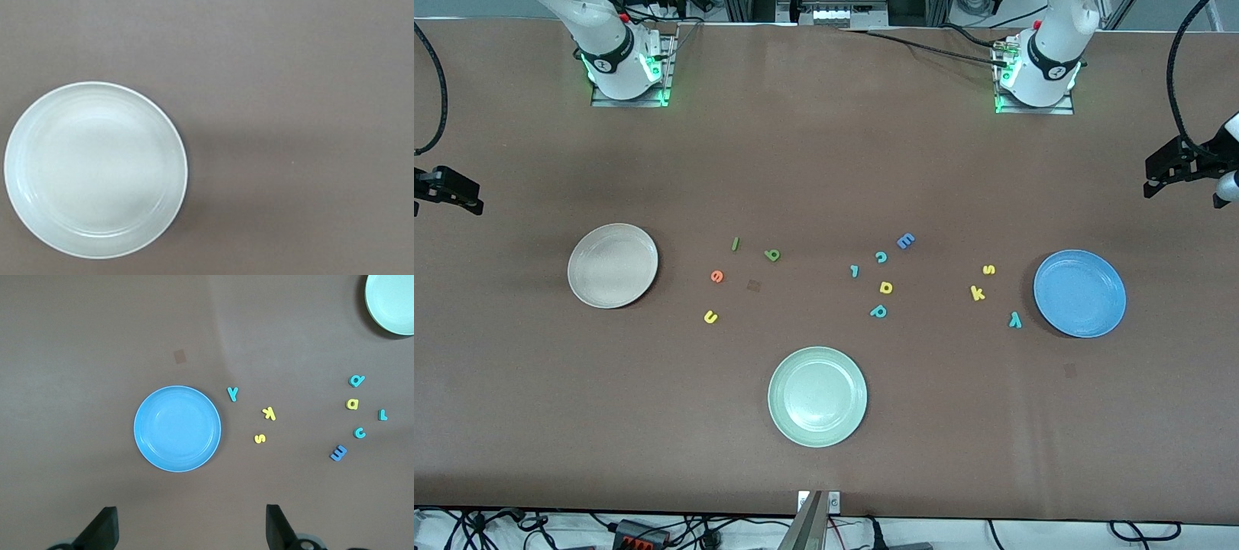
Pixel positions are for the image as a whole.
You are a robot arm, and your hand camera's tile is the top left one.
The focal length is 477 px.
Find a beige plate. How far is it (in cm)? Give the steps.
Pixel: (96, 171)
Edge pixels: (4, 170), (187, 170)
Size in pixels = 187 - 4 = 183 px
Actual size ≈ 19.8 cm
Depth = focal length · actual size / size in pixels = 477 · 19.8 / 183 = 51.6 cm
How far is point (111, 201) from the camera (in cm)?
54.3
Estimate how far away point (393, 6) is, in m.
0.51
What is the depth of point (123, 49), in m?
0.52
